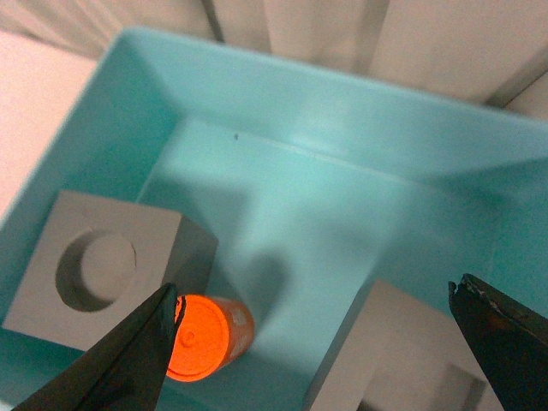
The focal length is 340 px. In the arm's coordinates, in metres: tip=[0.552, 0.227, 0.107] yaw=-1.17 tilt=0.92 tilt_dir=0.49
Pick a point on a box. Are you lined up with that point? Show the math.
Box: at (331, 181)
Spot straight below the gripper: (307, 324)
Gap right in the image ≈ 0.024 m
Gap up in the image ≈ 0.118 m
Image right, in the arm's axes = (cos(yaw), sin(yaw)) = (cos(-1.17), sin(-1.17)) = (0.390, -0.921)
Image up, in the arm's axes = (-sin(yaw), cos(yaw)) = (0.921, 0.390)
Move = gap right × image right + gap up × image up = 0.024 × (0.390, -0.921) + 0.118 × (0.921, 0.390) = (0.118, 0.024) m
New position = tip + move = (0.552, 0.227) + (0.118, 0.024) = (0.670, 0.251) m
Distance to move = √(0.118² + 0.024²) = 0.120 m
Lined up (within 0.02 m)? 0.120 ≥ 0.02, so no
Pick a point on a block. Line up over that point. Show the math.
Block: at (105, 252)
Spot straight below the gripper: (307, 324)
Gap right in the image ≈ -0.130 m
Gap up in the image ≈ 0.039 m
Image right, in the arm's axes = (cos(yaw), sin(yaw)) = (cos(-1.17), sin(-1.17)) = (0.390, -0.921)
Image up, in the arm's axes = (-sin(yaw), cos(yaw)) = (0.921, 0.390)
Move = gap right × image right + gap up × image up = -0.130 × (0.390, -0.921) + 0.039 × (0.921, 0.390) = (-0.015, 0.135) m
New position = tip + move = (0.552, 0.227) + (-0.015, 0.135) = (0.537, 0.362) m
Distance to move = √((-0.015)² + 0.135²) = 0.136 m
Already lined up (within 0.02 m)? 0.136 ≥ 0.02, so no
